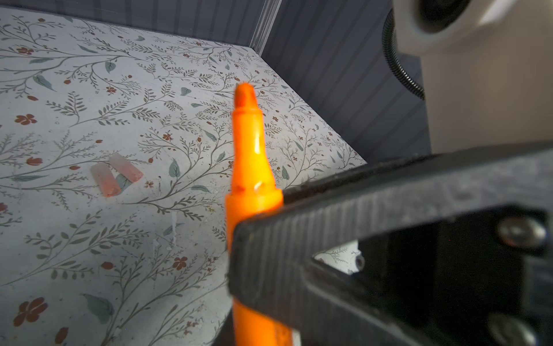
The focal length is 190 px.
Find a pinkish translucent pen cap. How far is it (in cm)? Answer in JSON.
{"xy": [119, 162], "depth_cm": 24.2}
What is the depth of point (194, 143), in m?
0.32
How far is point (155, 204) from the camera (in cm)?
23.5
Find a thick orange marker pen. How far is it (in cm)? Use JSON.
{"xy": [254, 196], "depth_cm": 5.3}
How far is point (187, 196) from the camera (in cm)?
26.1
